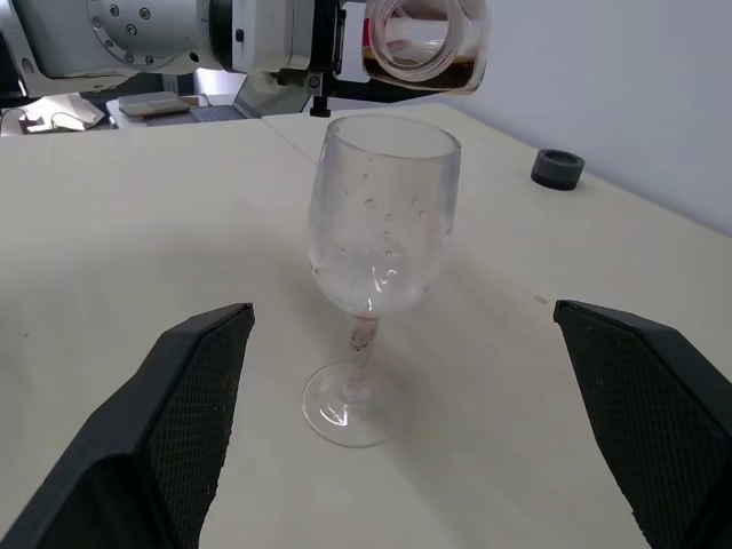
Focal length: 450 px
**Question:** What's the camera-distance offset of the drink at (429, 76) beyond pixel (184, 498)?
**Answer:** The drink at (429, 76) is 141 mm farther back.

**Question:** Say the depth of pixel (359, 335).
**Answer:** Approximately 237 mm.

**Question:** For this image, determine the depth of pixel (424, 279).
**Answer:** Maybe 212 mm.

